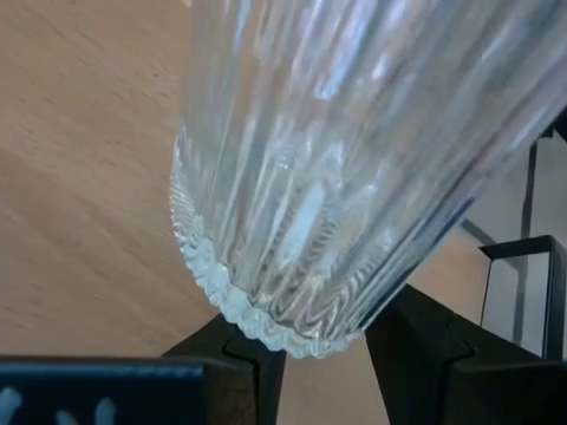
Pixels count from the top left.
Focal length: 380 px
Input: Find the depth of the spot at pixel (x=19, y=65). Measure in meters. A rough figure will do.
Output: 0.11m
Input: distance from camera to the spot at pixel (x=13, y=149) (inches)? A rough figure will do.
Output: 4in
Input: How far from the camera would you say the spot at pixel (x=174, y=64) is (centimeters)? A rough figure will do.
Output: 13cm
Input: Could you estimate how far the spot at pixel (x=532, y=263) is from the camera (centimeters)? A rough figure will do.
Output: 16cm
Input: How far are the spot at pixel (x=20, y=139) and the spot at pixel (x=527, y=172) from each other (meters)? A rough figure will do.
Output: 2.66m
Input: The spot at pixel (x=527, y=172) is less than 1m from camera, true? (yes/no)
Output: no
